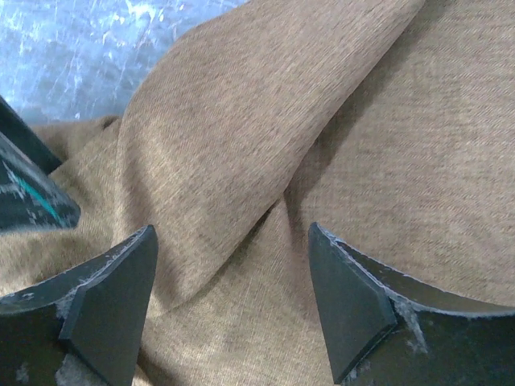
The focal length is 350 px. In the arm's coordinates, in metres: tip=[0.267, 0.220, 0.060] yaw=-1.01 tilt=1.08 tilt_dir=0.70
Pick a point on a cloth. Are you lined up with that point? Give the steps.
Cloth: pixel (371, 117)
Going straight down, the gripper lands at: (256, 238)
Error right in the image ≈ 0.066 m
Error up in the image ≈ 0.065 m
Image right, in the arm's axes = (cos(yaw), sin(yaw)) = (cos(-1.01), sin(-1.01)) = (0.532, -0.847)
Image up, in the arm's axes = (-sin(yaw), cos(yaw)) = (0.847, 0.532)
Move = error right × image right + error up × image up = 0.066 × (0.532, -0.847) + 0.065 × (0.847, 0.532) = (0.090, -0.021) m
Target = tip + move = (0.267, 0.220) + (0.090, -0.021) = (0.357, 0.199) m
Distance to move = √(0.090² + (-0.021)²) = 0.092 m
Lined up (within 0.02 m)? 0.092 ≥ 0.02, so no
